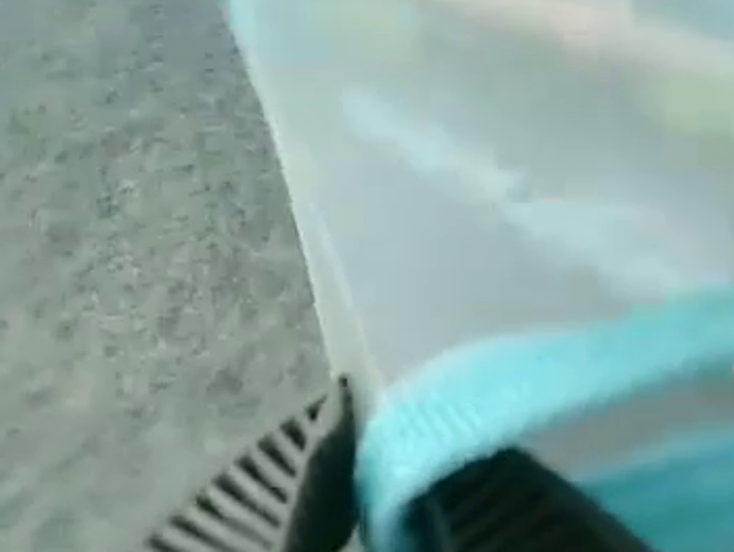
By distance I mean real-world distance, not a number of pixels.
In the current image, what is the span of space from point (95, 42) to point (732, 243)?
0.221 meters

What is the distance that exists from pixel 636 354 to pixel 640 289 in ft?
0.248

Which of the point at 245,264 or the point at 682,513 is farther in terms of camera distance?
the point at 245,264

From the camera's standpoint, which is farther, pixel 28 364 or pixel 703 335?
pixel 28 364

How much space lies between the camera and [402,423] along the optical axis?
0.361ft

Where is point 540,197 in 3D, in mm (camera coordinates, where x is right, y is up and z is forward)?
(38, 17, 204)

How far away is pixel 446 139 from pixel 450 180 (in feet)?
0.050

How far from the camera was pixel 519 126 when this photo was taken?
0.220 m

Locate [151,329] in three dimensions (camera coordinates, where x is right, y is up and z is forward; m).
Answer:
(-0.053, -0.013, 0.243)

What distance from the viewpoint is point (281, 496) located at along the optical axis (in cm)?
10.3

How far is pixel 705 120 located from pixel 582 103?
2.9cm

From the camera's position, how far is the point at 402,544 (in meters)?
0.114

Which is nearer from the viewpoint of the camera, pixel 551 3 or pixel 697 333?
pixel 697 333

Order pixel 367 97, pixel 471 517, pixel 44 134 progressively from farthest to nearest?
pixel 44 134, pixel 367 97, pixel 471 517

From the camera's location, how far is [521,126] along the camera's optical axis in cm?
22.0

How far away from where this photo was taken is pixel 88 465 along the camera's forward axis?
0.225 metres

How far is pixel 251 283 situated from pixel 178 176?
0.049m

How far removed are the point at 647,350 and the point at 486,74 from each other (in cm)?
13.8

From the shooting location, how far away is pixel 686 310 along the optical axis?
0.115 metres

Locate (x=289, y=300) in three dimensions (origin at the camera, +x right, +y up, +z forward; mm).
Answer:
(-19, -6, 235)

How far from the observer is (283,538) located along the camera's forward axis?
0.097m

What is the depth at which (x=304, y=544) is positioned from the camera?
0.328ft

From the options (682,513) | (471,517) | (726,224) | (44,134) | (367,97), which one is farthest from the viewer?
(44,134)
